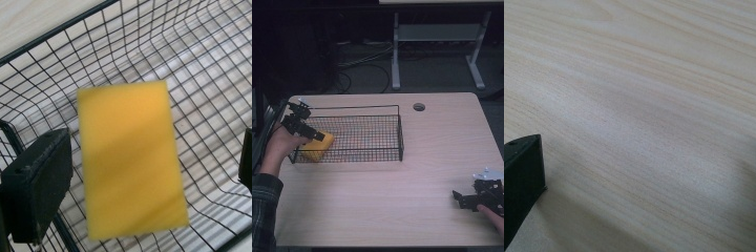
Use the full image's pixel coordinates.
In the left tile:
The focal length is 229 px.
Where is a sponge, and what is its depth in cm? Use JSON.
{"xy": [129, 158], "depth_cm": 16.0}
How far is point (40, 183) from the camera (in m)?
0.07
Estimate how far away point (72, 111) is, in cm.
20.0
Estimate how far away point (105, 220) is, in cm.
15.2
